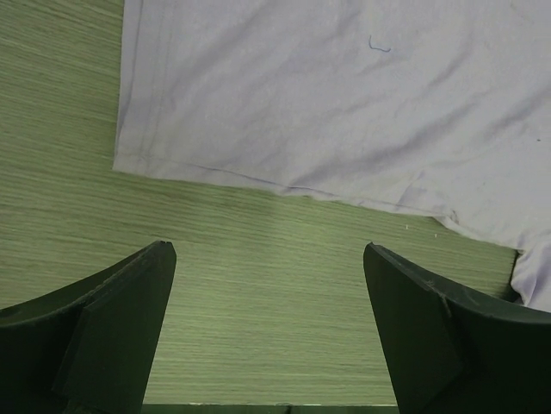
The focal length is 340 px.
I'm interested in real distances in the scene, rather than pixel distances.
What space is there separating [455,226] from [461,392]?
0.890 feet

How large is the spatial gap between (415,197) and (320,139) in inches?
4.08

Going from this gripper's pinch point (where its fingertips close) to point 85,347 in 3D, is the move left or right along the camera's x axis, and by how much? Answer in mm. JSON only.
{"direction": "left", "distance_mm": 41}

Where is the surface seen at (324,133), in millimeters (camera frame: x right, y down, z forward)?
(38, -59, 265)

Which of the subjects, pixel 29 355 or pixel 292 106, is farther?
pixel 292 106

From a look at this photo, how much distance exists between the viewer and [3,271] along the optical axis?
21.6cm

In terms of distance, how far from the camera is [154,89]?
228 millimetres

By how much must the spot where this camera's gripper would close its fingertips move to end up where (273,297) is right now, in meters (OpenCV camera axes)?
(0.001, 0.053, 0.126)

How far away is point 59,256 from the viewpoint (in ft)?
0.74

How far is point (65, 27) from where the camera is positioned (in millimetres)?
208

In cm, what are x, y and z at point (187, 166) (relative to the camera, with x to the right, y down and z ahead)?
(-6.3, -3.0, 24.1)

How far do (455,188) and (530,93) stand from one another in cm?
12.6

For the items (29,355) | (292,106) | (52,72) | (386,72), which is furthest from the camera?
(386,72)

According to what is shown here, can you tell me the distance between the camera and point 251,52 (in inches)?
9.55

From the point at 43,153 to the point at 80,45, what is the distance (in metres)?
0.07

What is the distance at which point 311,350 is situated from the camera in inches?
11.52

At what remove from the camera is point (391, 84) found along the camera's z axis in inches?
10.96

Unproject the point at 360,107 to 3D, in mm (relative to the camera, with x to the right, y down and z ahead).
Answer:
(68, -82, 272)

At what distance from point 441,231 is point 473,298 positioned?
25.7 cm

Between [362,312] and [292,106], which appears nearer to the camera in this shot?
[292,106]

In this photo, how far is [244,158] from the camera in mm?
252

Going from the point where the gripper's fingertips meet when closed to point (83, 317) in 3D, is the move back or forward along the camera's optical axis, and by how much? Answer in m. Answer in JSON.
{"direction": "back", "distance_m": 0.072}

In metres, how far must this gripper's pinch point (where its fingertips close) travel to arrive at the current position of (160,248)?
0.05

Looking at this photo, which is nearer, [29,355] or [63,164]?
[29,355]

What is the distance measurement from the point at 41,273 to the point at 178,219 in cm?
9.5

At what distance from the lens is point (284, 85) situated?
9.92 inches

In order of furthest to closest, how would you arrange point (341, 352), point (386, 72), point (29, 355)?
1. point (341, 352)
2. point (386, 72)
3. point (29, 355)
